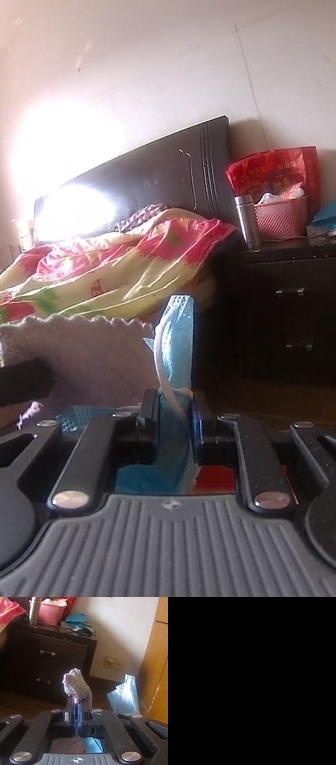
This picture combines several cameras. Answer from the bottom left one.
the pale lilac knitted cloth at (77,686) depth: 12.2 cm
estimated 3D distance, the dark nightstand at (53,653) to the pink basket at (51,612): 29.1 cm
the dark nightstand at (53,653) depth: 102.6 cm
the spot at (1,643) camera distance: 94.5 cm
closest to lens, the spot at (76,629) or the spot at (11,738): the spot at (11,738)
